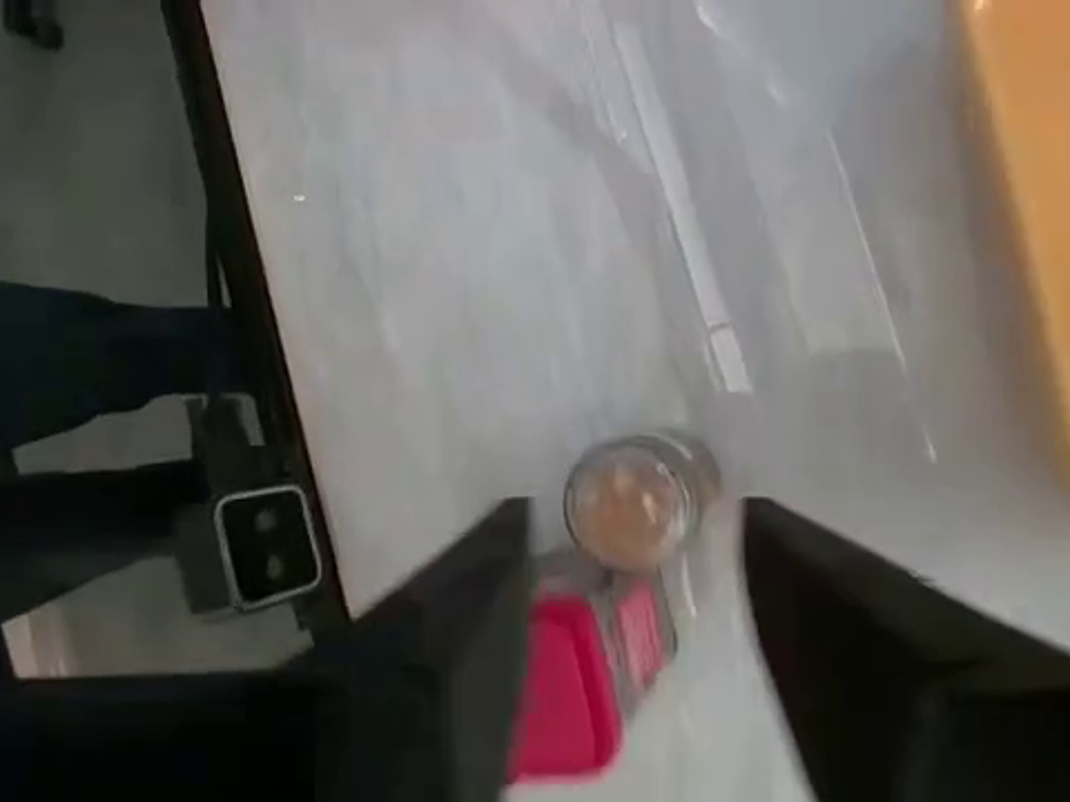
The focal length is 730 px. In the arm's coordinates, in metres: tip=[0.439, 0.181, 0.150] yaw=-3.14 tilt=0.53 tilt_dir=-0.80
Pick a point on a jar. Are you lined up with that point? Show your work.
Jar: at (629, 495)
Going straight down, the gripper lands at: (772, 462)
Error right in the image ≈ -0.032 m
Error up in the image ≈ -0.007 m
Image right, in the arm's axes = (cos(yaw), sin(yaw)) = (cos(-3.14), sin(-3.14)) = (-1.000, -0.002)
Image up, in the arm's axes = (-sin(yaw), cos(yaw)) = (0.002, -1.000)
Move = error right × image right + error up × image up = -0.032 × (-1.000, -0.002) + (-0.007) × (0.002, -1.000) = (0.032, 0.007) m
Target = tip + move = (0.439, 0.181) + (0.032, 0.007) = (0.471, 0.188) m
Length of the move = √(0.032² + 0.007²) = 0.033 m
Lined up (within 0.02 m)? 0.033 ≥ 0.02, so no
